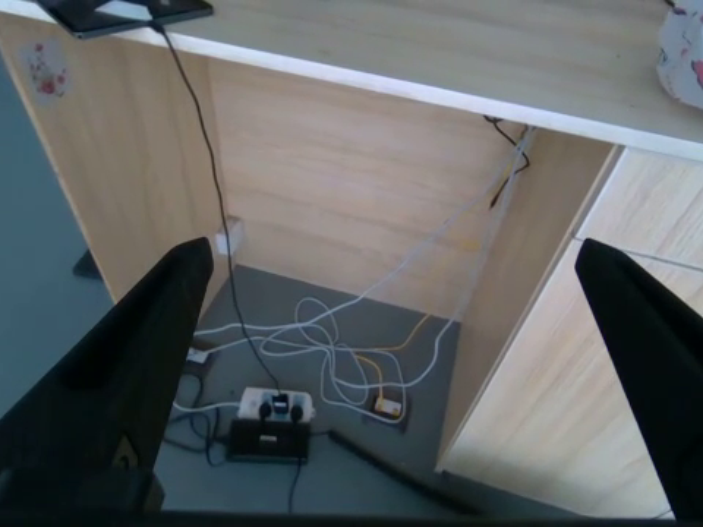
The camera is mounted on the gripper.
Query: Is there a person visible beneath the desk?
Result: No, there is not.
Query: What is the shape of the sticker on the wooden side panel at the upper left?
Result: The sticker is roughly round.
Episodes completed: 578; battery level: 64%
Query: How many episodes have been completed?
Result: A total of 578 episodes have been completed.
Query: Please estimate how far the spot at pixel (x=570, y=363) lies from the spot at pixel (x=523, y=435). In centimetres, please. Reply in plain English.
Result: Around 24.3 cm, point to point.
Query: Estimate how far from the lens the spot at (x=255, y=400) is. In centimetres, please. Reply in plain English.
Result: It's 117.7 cm away.
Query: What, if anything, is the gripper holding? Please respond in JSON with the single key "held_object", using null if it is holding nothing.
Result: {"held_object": null}
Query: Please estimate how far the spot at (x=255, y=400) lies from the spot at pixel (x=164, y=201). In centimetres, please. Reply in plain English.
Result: ~51.8 cm
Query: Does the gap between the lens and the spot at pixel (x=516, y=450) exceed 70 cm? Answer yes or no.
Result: Yes
